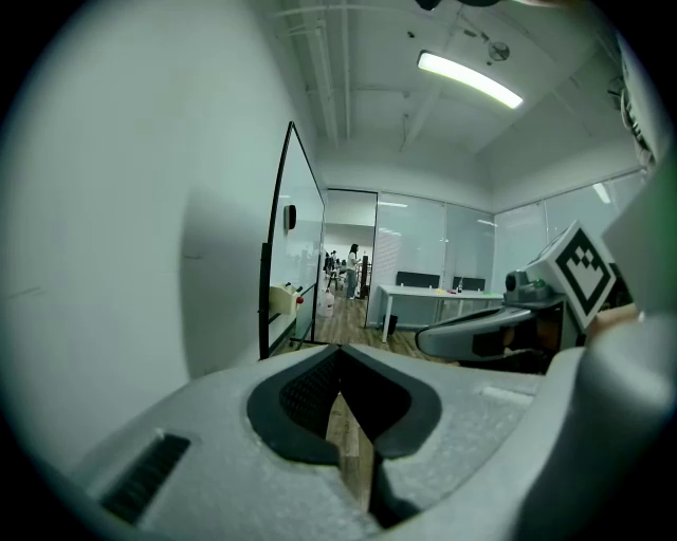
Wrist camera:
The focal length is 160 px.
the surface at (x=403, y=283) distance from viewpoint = 2.53 metres
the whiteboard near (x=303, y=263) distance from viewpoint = 1.10 metres
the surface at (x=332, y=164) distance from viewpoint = 2.51 metres
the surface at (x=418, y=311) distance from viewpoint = 2.51 metres
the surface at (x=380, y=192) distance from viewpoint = 2.51 metres
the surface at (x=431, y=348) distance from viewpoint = 0.12 metres
